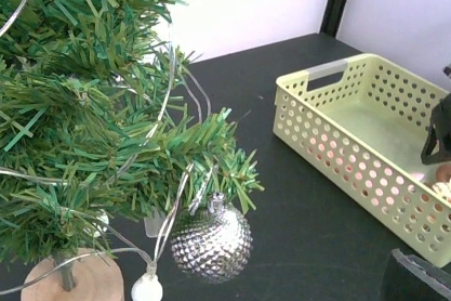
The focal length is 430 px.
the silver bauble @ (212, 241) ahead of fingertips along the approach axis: 11.0 centimeters
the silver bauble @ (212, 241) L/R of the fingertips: right
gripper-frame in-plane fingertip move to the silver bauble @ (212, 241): right 1.2 centimeters, down 8.2 centimeters
